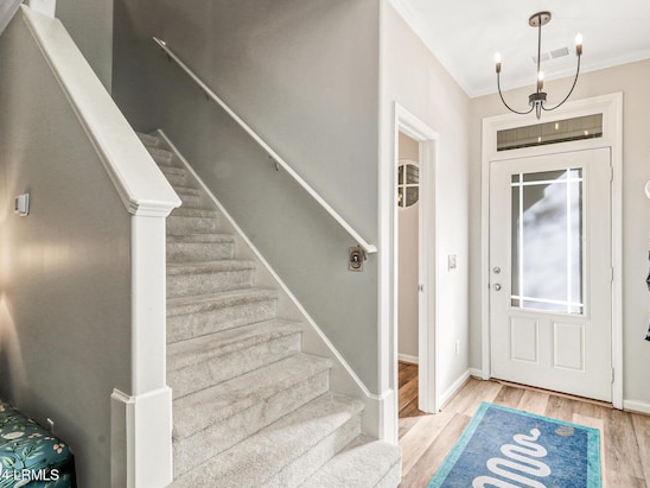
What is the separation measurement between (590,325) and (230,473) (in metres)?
2.91

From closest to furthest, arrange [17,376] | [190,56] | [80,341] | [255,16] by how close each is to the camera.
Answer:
[80,341]
[17,376]
[255,16]
[190,56]

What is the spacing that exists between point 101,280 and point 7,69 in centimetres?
187

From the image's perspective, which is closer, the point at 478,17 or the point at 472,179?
the point at 478,17

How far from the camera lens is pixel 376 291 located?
7.22ft

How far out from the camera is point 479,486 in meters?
2.02

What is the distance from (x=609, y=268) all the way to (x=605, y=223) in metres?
0.36

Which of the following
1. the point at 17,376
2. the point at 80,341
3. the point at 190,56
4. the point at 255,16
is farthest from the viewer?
the point at 190,56

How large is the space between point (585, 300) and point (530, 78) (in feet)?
6.36

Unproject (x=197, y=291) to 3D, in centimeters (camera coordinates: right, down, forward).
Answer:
(-79, 30, 247)

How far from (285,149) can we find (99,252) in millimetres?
1375

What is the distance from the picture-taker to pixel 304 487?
177cm

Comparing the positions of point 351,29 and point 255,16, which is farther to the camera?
point 255,16

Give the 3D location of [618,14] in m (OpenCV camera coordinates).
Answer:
(1.88, -1.46, 2.38)

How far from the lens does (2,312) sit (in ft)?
8.11

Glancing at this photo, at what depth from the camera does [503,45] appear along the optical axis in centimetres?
278

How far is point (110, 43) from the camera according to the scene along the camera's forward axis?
388 centimetres

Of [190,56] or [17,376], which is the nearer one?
[17,376]

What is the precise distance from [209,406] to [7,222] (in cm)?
173

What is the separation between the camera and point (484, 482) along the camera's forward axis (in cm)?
205

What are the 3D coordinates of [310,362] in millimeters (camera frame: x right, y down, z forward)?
(-85, 707, 2319)

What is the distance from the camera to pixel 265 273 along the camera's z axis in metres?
2.72

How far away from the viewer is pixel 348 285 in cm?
232
